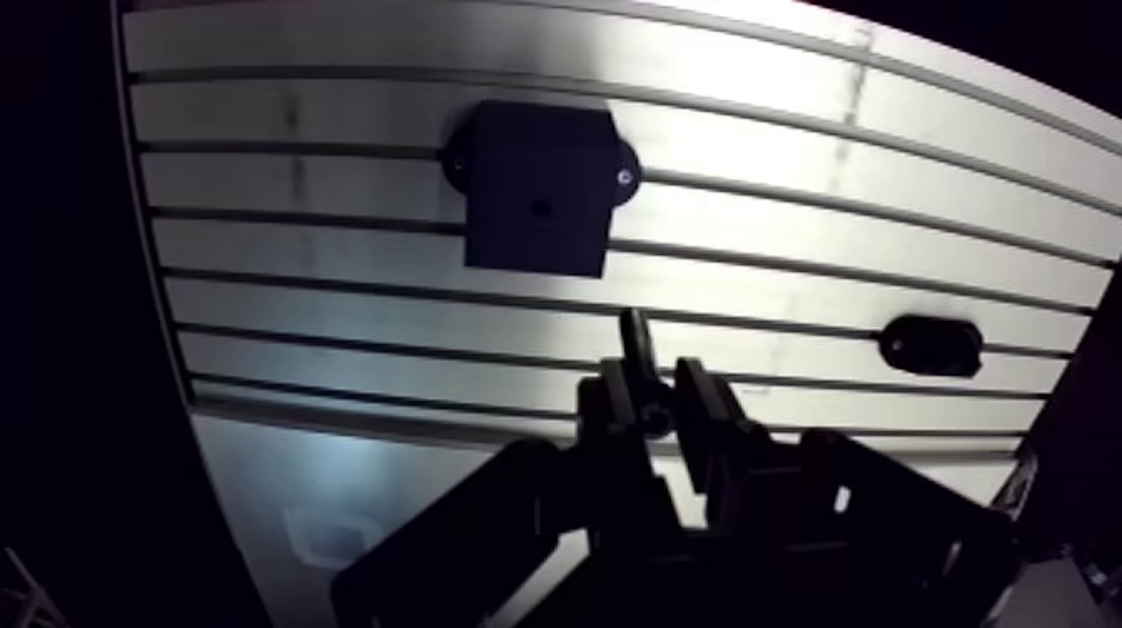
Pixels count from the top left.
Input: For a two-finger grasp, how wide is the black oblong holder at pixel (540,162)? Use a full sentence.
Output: Width-wise, the black oblong holder at pixel (540,162) comes in at 108 mm.
